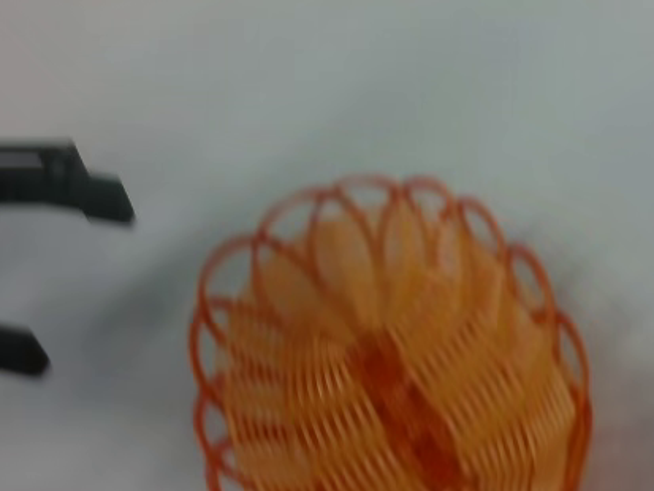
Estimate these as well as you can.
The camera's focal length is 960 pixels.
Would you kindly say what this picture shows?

It shows a slightly blurry woven basket with a looped rim on a pale surface, with dark gripper fingers at the left.

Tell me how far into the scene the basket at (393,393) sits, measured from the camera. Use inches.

13

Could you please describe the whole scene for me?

A woven orange-brown basket with a looped, scalloped rim sits on a pale, plain surface, and it runs off the bottom of the view. Two dark gripper fingers reach in from the left edge. The picture is rather blurry.

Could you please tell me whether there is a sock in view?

No, there isn't.

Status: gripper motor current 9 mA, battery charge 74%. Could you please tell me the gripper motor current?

It is 9 mA.

